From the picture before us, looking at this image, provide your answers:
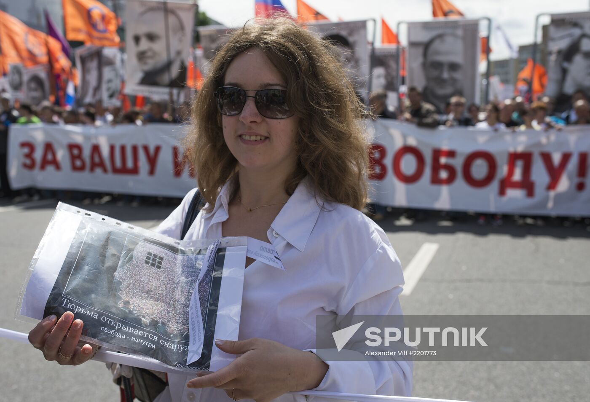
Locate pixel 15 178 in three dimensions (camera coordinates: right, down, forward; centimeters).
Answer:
(-595, -48, 1080)

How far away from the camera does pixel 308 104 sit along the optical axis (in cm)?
153

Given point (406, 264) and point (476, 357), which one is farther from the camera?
point (406, 264)

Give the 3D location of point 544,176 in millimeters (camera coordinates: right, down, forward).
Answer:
(3838, -379, 7789)

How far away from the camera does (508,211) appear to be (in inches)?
311

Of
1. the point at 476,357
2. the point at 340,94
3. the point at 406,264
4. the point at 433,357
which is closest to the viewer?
the point at 340,94

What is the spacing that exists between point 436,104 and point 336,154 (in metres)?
8.66

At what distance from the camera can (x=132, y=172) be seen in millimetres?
9945

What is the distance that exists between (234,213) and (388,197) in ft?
22.8

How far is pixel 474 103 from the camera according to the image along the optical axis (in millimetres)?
9758

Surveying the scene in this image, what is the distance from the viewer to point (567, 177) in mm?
7734

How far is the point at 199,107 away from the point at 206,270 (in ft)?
2.40

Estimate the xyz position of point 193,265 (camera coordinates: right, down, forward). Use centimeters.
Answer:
(-27, 17, 137)

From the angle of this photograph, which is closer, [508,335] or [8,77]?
[508,335]

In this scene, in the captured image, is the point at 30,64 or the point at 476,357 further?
the point at 30,64

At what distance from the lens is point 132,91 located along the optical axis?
33.8ft

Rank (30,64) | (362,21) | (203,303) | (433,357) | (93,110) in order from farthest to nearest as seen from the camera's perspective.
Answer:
(30,64)
(93,110)
(362,21)
(433,357)
(203,303)

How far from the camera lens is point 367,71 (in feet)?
29.1

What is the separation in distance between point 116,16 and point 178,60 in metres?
4.39

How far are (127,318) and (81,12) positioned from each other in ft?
43.5

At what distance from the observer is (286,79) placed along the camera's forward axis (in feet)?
4.89

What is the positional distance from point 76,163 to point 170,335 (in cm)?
1011

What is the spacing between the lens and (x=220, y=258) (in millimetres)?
1362
